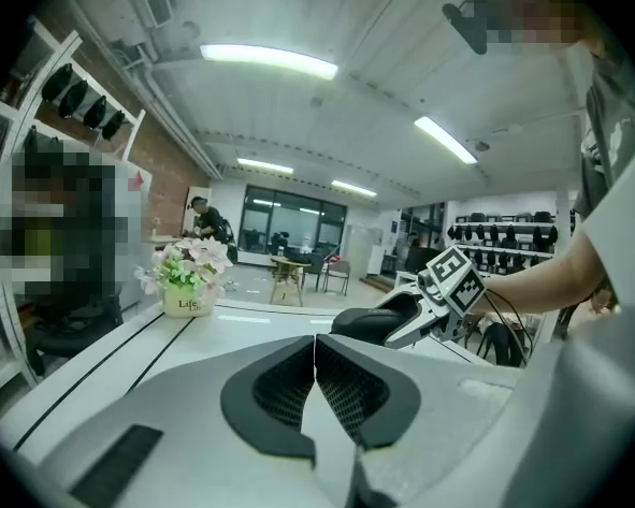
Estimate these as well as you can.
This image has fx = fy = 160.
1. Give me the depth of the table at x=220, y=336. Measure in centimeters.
approx. 28.2 centimeters
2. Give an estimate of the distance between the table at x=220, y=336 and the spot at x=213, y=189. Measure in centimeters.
approx. 504.5 centimeters
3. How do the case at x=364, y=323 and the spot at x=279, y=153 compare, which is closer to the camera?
the case at x=364, y=323
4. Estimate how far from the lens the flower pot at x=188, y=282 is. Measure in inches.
approx. 10.7 inches
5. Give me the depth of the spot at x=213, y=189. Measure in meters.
approx. 3.979 meters
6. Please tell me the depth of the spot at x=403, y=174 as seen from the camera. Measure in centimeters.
approx. 321.6 centimeters
